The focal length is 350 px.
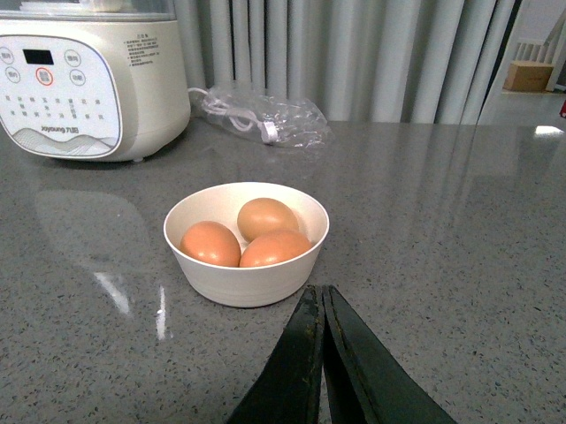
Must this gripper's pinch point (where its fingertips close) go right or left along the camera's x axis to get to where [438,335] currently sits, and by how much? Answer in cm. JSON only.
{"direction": "right", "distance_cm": 9.1}

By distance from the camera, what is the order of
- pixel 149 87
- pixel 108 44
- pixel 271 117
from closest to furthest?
pixel 108 44 → pixel 149 87 → pixel 271 117

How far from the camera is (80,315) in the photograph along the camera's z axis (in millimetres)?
233

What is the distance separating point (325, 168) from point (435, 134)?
0.848 ft

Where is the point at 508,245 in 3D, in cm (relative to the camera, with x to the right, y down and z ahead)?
(20.2, 2.6, 31.5)

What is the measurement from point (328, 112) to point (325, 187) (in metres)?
0.318

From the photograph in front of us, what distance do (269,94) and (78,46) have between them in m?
0.328

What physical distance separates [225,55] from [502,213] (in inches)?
19.48

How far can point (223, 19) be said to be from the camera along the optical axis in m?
0.577

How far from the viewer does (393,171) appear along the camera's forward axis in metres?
0.457

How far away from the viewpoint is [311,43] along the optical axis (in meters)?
0.611

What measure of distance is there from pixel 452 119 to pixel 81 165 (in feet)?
2.066

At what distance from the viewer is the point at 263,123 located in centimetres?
53.0

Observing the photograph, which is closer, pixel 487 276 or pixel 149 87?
pixel 487 276

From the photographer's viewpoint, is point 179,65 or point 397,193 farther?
point 179,65

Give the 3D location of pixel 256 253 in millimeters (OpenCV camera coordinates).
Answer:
(-18, 25, 230)

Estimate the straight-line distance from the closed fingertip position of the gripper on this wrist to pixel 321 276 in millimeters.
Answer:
176

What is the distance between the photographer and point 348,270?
0.916ft

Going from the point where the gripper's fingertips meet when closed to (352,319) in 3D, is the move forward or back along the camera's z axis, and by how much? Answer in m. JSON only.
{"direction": "back", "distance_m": 0.017}

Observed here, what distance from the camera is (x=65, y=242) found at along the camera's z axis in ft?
1.004

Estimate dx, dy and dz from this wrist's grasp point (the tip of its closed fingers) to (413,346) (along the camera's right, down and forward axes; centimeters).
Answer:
(7.2, 5.8, 11.6)

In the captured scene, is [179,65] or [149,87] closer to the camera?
[149,87]

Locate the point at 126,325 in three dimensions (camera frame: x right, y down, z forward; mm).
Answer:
(-102, 71, 226)

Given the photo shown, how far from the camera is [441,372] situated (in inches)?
7.91

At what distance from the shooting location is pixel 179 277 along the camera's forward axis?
0.878 feet

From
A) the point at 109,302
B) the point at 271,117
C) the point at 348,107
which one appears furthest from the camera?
the point at 348,107

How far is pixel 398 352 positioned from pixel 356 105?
556mm
